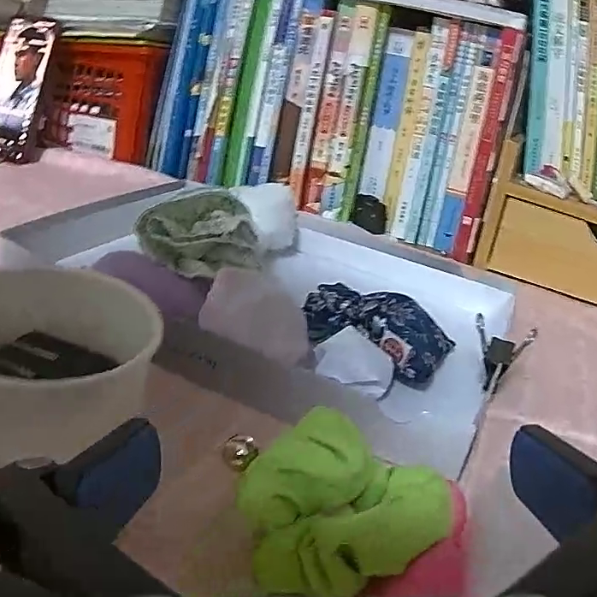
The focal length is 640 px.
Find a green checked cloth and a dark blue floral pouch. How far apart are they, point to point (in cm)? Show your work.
Green checked cloth: at (198, 237), depth ≈ 36.6 cm
Dark blue floral pouch: at (381, 321), depth ≈ 35.9 cm
Gap in the image plane ≈ 11.6 cm
Depth gap = 36.6 − 35.9 = 0.7 cm
Total distance = √(gap in the image plane² + depth gap²) = √(11.6² + 0.7²) = 11.6 cm
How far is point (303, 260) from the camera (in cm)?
50.4
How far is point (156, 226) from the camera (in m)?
0.36
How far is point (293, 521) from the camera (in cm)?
20.1
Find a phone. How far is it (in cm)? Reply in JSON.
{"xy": [16, 90], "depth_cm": 60.9}
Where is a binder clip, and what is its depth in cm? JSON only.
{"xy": [497, 351], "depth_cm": 35.2}
